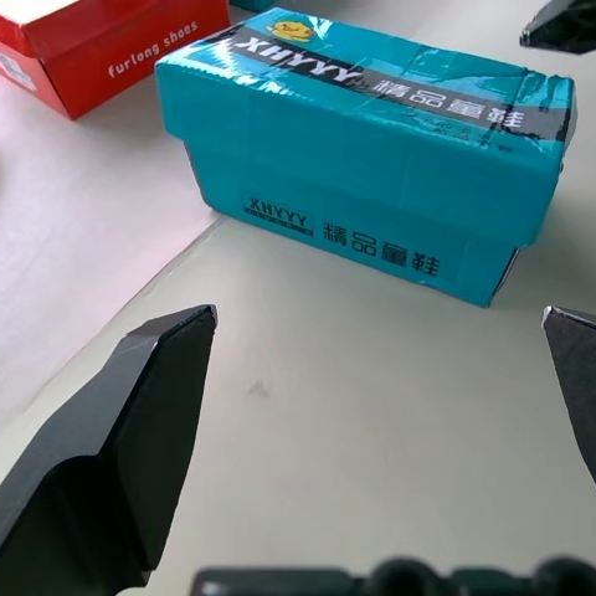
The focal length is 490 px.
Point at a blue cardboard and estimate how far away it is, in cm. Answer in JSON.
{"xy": [394, 154], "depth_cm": 25.0}
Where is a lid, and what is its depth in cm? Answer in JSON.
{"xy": [37, 27], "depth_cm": 36.9}
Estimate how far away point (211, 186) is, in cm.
34.7
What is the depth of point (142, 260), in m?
0.35
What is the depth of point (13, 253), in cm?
36.1
